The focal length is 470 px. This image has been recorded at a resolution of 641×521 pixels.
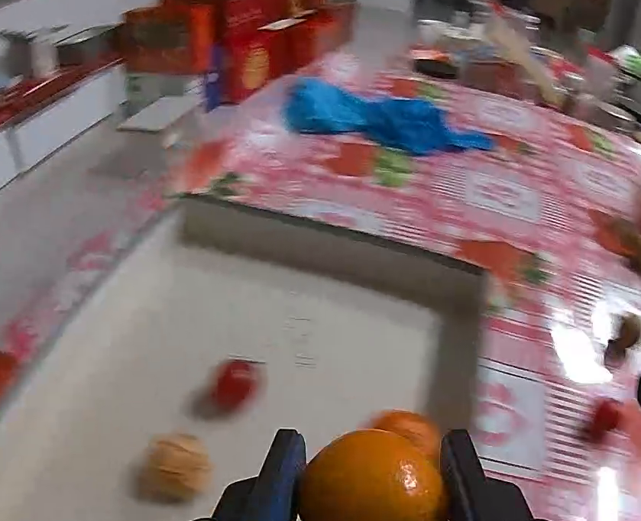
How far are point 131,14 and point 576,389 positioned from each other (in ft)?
6.503

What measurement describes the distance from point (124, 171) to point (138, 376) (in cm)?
146.1

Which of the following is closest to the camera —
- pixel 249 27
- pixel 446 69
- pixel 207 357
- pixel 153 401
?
pixel 153 401

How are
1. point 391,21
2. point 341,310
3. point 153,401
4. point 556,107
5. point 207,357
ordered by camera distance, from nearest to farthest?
1. point 153,401
2. point 207,357
3. point 341,310
4. point 556,107
5. point 391,21

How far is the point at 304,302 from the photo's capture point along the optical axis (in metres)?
0.284

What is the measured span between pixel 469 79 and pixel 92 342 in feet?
2.754

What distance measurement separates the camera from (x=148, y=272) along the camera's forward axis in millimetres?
291

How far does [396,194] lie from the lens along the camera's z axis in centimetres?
40.1

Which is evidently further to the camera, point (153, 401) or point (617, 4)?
point (617, 4)

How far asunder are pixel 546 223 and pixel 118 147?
5.417 feet

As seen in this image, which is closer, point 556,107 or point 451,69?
point 556,107

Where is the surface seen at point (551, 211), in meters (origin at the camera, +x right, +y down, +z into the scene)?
(0.214, -0.050, 0.403)

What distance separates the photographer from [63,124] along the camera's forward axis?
153.9cm

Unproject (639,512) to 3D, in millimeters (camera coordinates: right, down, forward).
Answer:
(166, 129, 180)

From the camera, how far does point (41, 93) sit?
4.476ft

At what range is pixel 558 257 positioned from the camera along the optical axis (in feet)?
1.144

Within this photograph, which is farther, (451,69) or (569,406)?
(451,69)

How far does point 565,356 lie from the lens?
0.870 ft

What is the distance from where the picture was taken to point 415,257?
11.14 inches

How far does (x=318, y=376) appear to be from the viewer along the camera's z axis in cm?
24.2

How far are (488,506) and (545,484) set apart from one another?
158mm

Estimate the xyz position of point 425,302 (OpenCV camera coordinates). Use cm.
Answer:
(6.6, 2.6, 29.0)

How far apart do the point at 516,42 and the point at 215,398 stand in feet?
2.856
